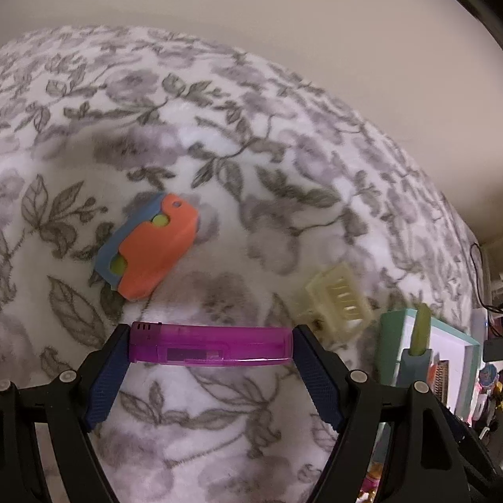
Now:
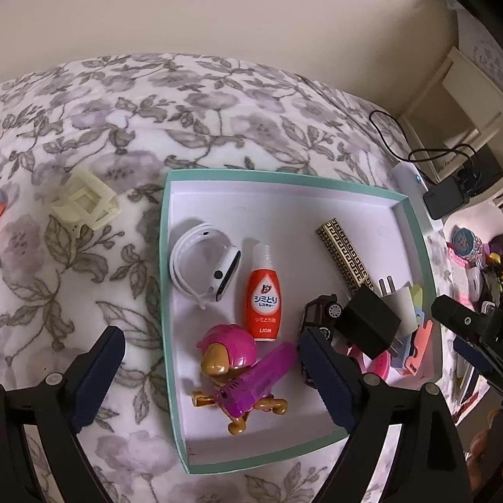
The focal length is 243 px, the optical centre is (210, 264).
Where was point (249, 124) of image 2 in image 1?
[423, 250]
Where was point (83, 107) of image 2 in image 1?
[297, 140]
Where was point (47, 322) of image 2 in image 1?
[251, 431]
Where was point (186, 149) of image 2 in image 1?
[394, 266]
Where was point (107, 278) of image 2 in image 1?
hidden
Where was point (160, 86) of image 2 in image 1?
[366, 162]
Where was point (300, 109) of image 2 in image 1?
[444, 239]
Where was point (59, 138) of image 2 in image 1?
[277, 171]
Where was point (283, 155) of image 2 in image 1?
[435, 292]
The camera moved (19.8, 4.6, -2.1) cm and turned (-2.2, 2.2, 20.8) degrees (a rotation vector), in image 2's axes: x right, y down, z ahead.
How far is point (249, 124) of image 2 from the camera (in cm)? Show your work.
Same point in image 1: (423, 250)
Lens distortion: too large to triangulate
Depth by eye ~ 25.6 cm
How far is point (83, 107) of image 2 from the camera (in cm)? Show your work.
Same point in image 1: (297, 140)
Lens distortion: too large to triangulate
Depth by eye ~ 24.0 cm
